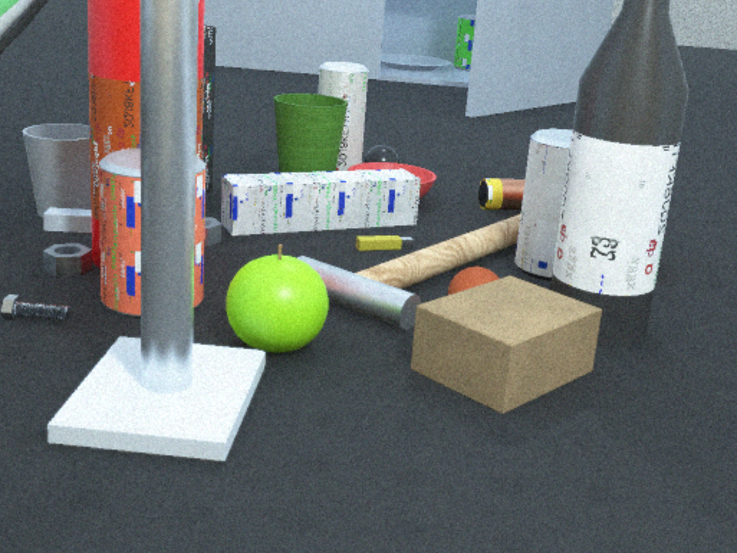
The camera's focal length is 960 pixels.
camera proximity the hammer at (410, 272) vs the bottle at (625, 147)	the bottle
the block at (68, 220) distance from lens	853 millimeters
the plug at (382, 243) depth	871 millimeters
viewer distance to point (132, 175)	650 millimeters
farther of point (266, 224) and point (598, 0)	point (598, 0)
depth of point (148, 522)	465 millimeters
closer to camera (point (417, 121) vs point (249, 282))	point (249, 282)
